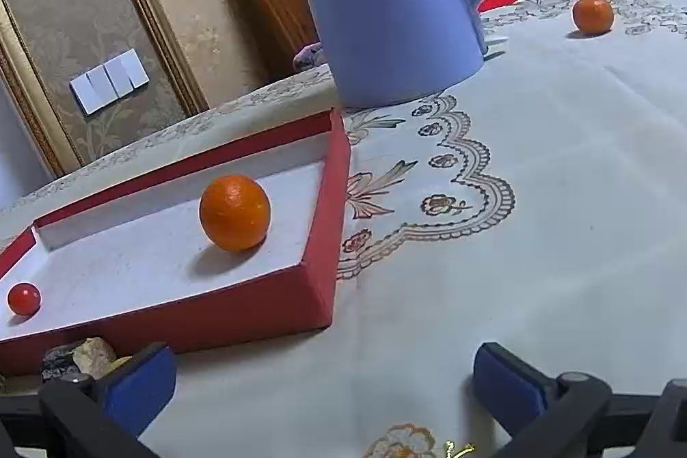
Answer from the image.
[request] To push the small orange seen at <234, 207> toward the small red tomato seen at <25, 299>, which side of the small orange seen at <234, 207> does my hand go on, right or left, from the camera's view?
A) right
B) left
[reply] A
[request] If I'm facing the camera, should I look to my left or right of the small red tomato seen at <25, 299> to find the small orange seen at <234, 207>?
A) right
B) left
[reply] B
[request] If the picture were flipped upside down, would the small orange seen at <234, 207> be above the small red tomato seen at <25, 299>?
A) yes
B) no
[reply] B
[request] Nudging the red tray seen at <124, 265> so it sits nearer the image's vertical centre line means moving it which way, right or left?
A) left
B) right
[reply] B
